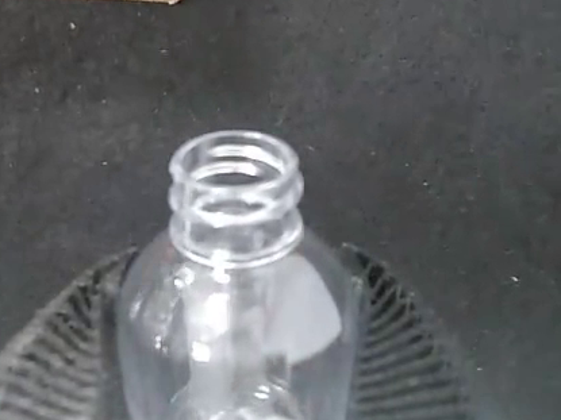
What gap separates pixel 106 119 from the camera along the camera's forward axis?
188 mm

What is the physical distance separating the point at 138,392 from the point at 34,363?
23mm

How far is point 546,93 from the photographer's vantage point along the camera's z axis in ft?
0.654

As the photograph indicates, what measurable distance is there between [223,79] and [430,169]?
0.233ft

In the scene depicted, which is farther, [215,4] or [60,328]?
[215,4]

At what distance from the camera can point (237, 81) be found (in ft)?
0.628

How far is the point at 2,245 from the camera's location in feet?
0.610

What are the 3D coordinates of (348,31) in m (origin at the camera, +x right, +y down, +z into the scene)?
(0.021, -0.056, 0.194)

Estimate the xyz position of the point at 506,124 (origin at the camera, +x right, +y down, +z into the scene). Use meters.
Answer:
(0.071, -0.027, 0.198)

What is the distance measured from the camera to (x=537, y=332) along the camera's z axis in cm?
20.0

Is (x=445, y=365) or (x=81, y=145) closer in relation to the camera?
(x=445, y=365)

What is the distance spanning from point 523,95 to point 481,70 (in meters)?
0.015

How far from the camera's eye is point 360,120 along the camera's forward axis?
0.639 ft

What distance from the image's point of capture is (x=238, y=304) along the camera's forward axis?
107 mm

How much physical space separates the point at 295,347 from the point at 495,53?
13.3cm

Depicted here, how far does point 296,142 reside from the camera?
0.634 ft
